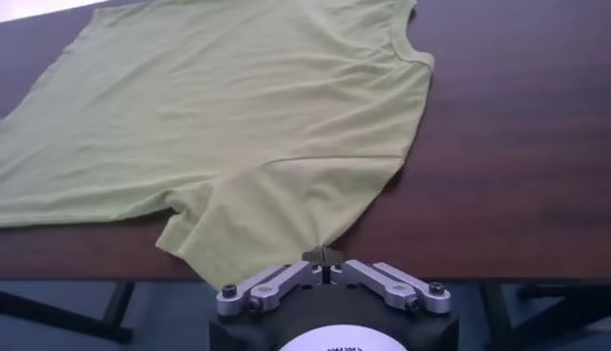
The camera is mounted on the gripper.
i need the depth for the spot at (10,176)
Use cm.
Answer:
37.7 cm
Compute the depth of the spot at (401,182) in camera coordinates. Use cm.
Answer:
26.3 cm
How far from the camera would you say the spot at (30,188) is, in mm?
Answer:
360 mm
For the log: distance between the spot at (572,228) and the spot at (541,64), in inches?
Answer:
6.9 in
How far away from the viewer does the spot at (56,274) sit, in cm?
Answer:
28.9 cm
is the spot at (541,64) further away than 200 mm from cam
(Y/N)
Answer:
Y
